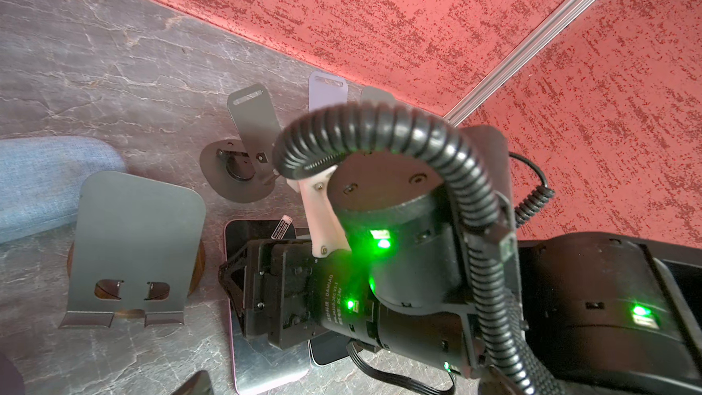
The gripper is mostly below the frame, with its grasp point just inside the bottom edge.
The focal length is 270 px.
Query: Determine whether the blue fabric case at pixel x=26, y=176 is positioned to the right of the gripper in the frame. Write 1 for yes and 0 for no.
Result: 0
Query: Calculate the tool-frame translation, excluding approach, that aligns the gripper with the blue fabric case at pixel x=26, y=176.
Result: 223 millimeters to the left, then 35 millimeters up
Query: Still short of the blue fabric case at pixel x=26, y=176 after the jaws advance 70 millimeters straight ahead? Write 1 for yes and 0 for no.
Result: 1
